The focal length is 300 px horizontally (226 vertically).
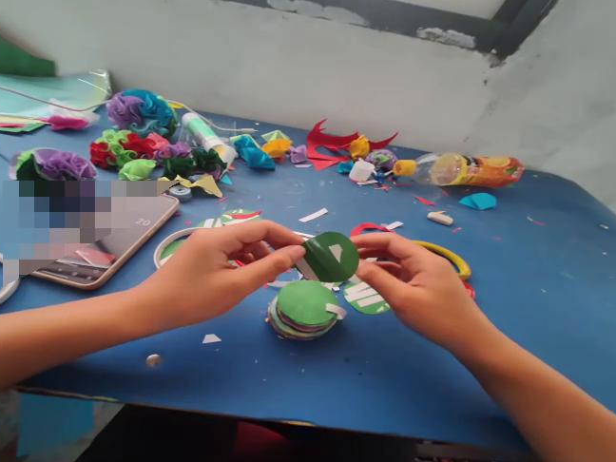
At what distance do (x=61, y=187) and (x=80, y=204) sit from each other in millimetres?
33

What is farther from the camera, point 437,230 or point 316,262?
point 437,230

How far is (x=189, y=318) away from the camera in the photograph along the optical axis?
164 millimetres

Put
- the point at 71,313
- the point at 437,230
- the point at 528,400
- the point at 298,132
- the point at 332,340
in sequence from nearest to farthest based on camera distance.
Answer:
the point at 71,313 → the point at 528,400 → the point at 332,340 → the point at 437,230 → the point at 298,132

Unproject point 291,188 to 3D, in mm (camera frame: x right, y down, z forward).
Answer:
(-25, -76, 422)

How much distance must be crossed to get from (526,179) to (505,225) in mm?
232

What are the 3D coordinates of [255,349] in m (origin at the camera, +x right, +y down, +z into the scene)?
(-0.043, 0.124, 0.227)

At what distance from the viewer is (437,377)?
0.238 meters

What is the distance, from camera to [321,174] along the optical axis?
0.470 m

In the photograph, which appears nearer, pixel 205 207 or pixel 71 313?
pixel 71 313

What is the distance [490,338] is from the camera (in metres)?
0.199

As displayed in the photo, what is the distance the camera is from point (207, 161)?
357mm

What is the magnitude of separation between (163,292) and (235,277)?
4.2 cm

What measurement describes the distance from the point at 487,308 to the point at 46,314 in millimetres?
363

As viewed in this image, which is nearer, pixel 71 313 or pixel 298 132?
pixel 71 313

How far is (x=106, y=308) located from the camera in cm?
15.2

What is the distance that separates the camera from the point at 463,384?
0.781ft

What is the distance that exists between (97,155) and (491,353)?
1.536ft

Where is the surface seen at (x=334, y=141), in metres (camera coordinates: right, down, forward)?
(0.042, -0.209, 0.557)

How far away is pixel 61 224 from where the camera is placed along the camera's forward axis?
336mm

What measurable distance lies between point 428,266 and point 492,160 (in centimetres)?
38.7

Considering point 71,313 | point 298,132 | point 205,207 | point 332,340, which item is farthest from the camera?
point 298,132

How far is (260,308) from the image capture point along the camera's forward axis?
25.8 cm
